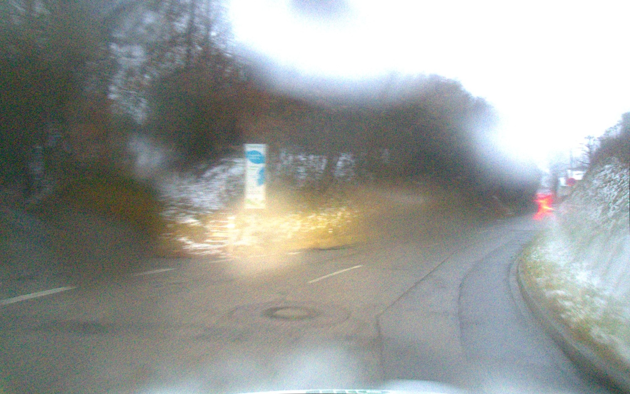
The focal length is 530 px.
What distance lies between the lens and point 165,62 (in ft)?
49.8

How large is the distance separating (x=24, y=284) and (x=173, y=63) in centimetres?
811

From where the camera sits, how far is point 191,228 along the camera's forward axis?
15758 mm

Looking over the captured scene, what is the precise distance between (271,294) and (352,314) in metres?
1.96

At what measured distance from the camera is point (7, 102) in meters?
11.8

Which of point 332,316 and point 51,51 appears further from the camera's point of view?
point 51,51

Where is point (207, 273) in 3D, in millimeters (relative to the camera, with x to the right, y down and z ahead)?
(-2348, 1569, 11023)

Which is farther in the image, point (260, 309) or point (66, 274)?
point (66, 274)

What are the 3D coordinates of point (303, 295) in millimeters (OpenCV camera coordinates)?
(-255, 1519, 8280)

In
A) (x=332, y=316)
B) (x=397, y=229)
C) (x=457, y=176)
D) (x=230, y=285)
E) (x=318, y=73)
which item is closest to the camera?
(x=332, y=316)

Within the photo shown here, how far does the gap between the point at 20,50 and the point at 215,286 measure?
5.43 m

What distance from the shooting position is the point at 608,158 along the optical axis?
73.5ft

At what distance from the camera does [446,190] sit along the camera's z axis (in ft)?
131

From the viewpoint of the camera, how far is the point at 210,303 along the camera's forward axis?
7616 mm

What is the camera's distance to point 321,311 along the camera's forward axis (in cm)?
737

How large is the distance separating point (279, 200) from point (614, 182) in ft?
35.7

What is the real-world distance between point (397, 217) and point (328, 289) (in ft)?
58.4

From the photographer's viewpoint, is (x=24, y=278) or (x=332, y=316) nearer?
(x=332, y=316)

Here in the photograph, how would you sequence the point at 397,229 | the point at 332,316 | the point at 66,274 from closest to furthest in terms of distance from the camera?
1. the point at 332,316
2. the point at 66,274
3. the point at 397,229

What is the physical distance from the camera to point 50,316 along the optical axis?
6.77 meters

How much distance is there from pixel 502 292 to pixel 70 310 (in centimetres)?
660

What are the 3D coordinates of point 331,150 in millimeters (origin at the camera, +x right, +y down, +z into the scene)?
(468, -1704, 21886)

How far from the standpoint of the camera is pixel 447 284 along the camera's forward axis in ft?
31.5
